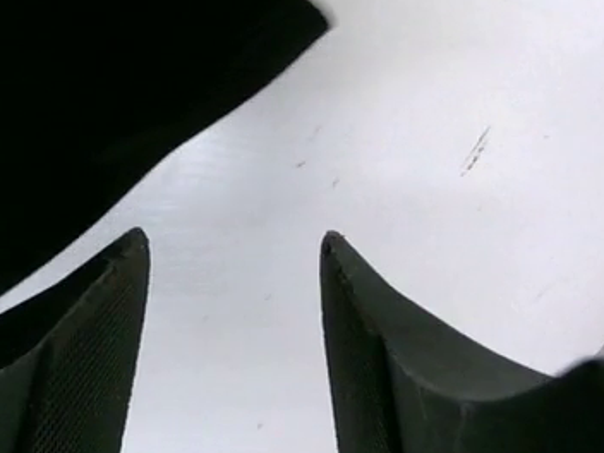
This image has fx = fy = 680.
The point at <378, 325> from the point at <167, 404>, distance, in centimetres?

16.1 centimetres

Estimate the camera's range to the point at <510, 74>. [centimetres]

21.4 centimetres

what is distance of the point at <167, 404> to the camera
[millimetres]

237 millimetres

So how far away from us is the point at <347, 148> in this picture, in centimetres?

19.8 centimetres

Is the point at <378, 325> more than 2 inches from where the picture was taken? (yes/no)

yes

